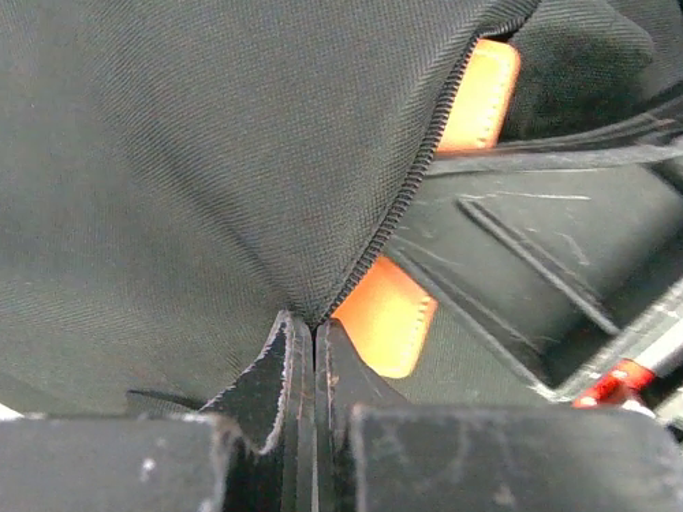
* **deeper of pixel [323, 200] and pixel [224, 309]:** pixel [224, 309]
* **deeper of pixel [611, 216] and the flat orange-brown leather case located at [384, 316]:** the flat orange-brown leather case located at [384, 316]
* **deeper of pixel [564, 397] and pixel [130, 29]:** pixel [130, 29]
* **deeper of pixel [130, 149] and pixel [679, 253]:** pixel [130, 149]
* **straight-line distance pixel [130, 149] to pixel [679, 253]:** 156 millimeters
